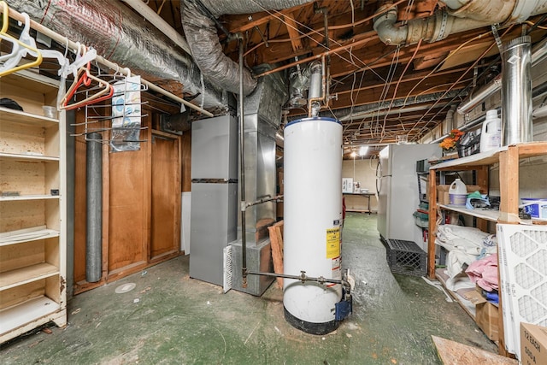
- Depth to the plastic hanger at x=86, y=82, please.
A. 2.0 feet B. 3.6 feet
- B
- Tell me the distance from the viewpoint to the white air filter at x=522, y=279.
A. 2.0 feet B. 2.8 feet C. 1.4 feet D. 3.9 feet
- D
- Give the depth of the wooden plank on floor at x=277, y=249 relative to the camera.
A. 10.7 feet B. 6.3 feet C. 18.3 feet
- B
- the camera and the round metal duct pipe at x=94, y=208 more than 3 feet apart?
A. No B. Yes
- B
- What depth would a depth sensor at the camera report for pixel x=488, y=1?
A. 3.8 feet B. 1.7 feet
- A
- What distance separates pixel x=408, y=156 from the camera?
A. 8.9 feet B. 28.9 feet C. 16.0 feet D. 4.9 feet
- A
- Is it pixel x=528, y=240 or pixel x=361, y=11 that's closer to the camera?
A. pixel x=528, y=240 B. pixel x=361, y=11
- A
